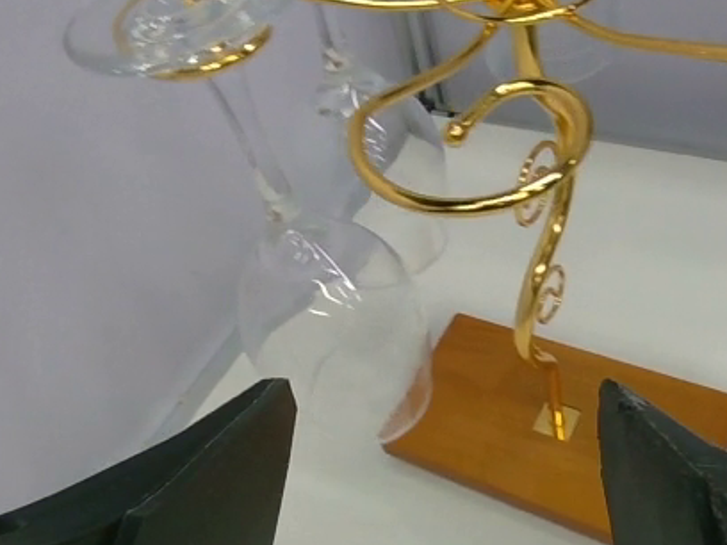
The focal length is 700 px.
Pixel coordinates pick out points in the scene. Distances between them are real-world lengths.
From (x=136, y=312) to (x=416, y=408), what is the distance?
22.5 centimetres

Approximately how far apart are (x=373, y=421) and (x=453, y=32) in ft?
1.448

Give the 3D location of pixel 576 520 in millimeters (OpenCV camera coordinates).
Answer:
(129, 151, 404)

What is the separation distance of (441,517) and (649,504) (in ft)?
1.199

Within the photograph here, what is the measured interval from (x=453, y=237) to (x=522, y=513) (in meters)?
0.262

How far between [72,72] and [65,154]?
51 mm

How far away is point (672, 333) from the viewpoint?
48.9cm

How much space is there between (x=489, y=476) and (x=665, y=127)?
1.405 feet

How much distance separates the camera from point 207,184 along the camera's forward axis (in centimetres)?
57.7

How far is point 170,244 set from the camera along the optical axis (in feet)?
1.832

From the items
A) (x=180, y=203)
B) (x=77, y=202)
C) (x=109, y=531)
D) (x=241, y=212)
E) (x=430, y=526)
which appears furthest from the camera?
(x=241, y=212)

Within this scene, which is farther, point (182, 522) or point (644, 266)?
point (644, 266)

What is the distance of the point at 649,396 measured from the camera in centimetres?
44.3

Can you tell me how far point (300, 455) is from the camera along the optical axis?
50.9 cm

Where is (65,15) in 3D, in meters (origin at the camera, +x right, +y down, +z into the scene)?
(-0.181, -0.157, 0.453)

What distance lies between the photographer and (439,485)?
0.462m

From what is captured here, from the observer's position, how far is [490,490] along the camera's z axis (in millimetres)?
438

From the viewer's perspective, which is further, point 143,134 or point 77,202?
point 143,134

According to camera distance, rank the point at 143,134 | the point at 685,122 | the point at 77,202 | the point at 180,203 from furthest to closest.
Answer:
1. the point at 685,122
2. the point at 180,203
3. the point at 143,134
4. the point at 77,202

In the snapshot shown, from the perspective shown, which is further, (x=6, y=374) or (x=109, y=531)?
(x=6, y=374)

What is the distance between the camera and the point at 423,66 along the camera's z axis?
77.7cm

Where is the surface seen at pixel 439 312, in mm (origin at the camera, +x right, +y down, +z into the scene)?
(62, 33, 564)

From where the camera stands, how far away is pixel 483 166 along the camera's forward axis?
2.193ft
